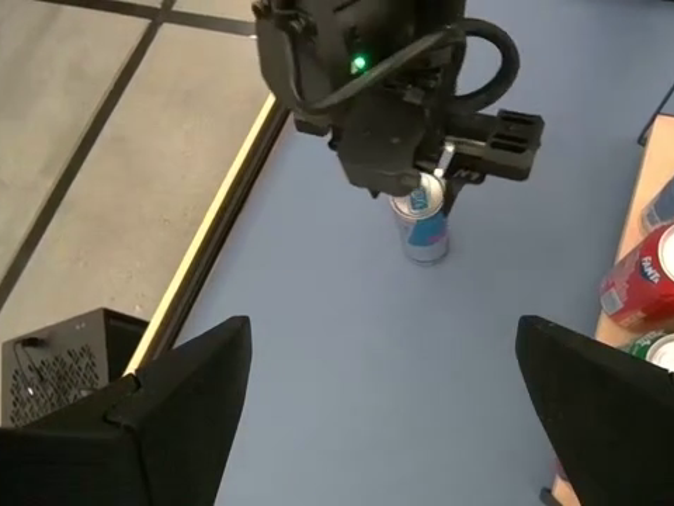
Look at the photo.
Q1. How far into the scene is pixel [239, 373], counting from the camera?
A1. 9.6 cm

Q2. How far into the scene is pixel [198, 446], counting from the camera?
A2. 7.7 cm

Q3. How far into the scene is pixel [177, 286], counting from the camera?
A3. 56.9 cm

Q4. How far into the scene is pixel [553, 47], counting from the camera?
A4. 59.1 cm

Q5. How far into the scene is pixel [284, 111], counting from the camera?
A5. 63.5 cm

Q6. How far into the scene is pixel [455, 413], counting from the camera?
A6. 46.3 cm

